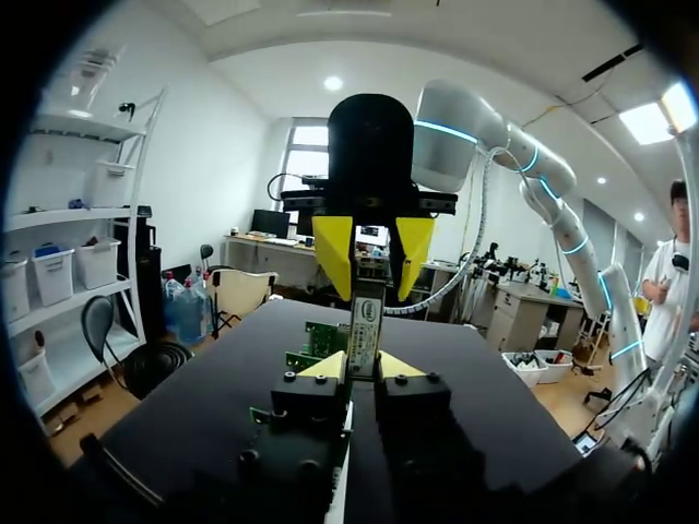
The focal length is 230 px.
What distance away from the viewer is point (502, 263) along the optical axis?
1903 mm

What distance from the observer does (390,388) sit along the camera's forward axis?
0.076m

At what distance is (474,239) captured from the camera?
9.669 ft

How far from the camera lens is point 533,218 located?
2600 mm

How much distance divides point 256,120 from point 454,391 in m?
3.574

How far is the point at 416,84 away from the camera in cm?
174.0

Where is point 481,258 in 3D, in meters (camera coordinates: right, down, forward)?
(1.314, -0.095, 2.254)

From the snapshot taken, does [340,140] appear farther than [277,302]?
No

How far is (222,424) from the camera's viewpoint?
209mm

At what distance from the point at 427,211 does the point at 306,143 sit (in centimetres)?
355.3

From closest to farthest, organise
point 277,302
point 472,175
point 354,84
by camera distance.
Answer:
point 277,302 → point 354,84 → point 472,175

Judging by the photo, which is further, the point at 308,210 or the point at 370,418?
the point at 370,418

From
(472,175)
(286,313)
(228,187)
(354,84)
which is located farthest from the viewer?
(472,175)

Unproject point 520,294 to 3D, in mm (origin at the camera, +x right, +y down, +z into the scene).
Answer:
(1356, 231, 1593)

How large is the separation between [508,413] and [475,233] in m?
3.068

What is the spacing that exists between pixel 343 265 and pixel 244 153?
3.270m

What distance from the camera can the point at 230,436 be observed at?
7.70 inches

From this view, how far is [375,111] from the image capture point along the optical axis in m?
0.146

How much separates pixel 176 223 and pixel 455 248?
11.196ft

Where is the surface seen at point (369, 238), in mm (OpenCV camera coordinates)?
(120, -354, 2850)

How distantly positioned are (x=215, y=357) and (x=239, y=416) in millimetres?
158

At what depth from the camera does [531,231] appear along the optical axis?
2.624 m

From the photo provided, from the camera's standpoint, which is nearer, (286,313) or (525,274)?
(286,313)
